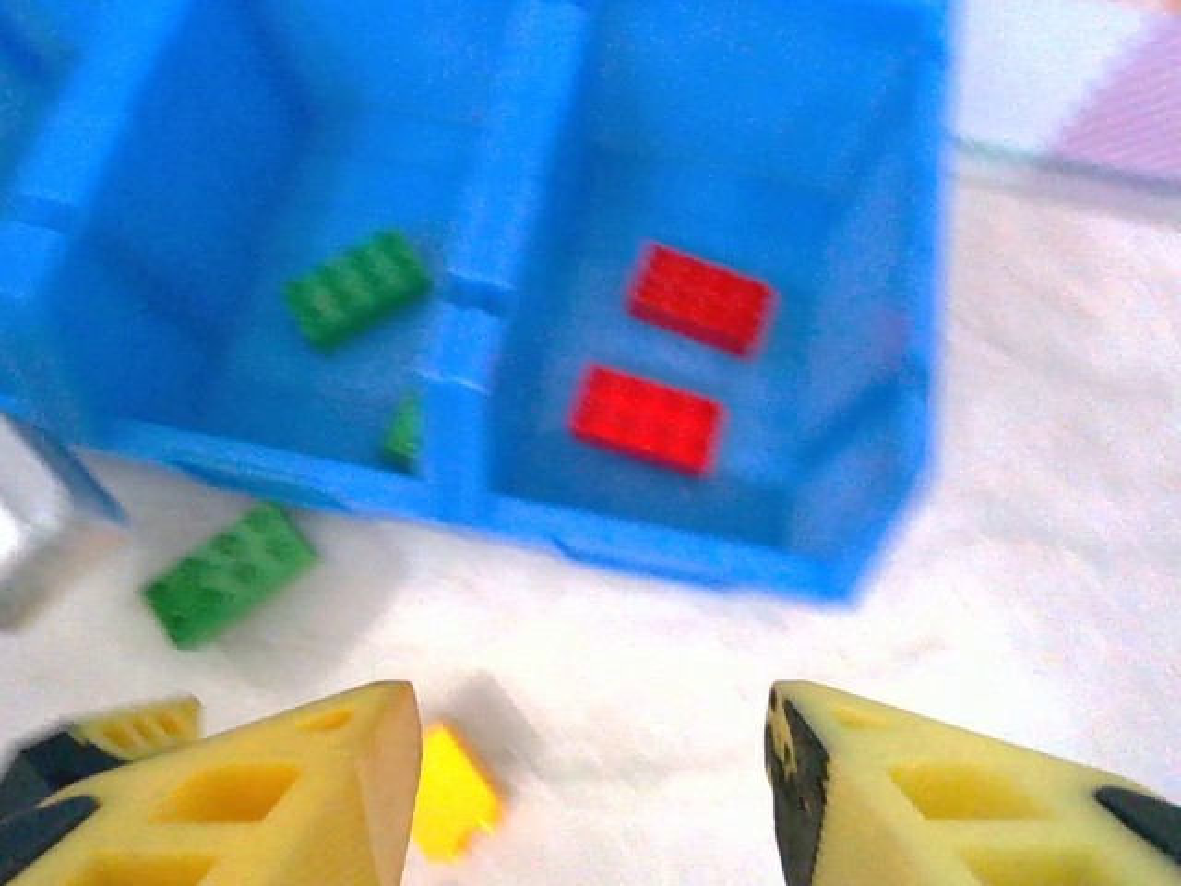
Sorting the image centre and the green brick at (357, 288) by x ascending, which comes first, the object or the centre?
the object
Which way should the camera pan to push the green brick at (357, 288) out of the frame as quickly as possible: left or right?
right
